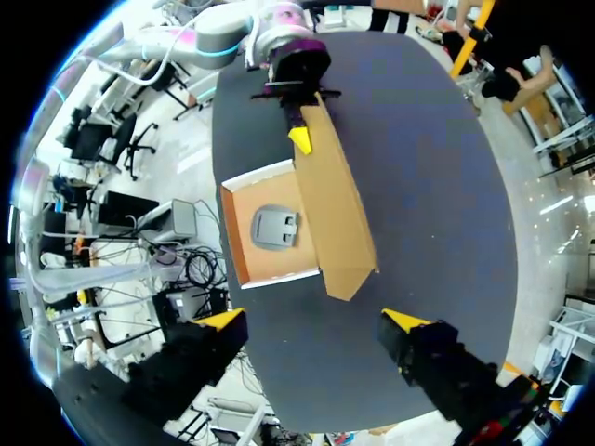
In camera coordinates, point 299,311 has a depth of 346 millimetres.
Looking through the camera, point 363,142 is about 342 millimetres away.
Seen from the camera, point 192,159 lies at a depth of 1256 millimetres.
Subtracting the depth of point 412,342 from that of point 302,299 gives 275 millimetres.
Of point 365,252 and point 206,301, the shallower in depth is point 365,252.
The distance from point 302,299 to point 192,159 is 1497 millimetres.
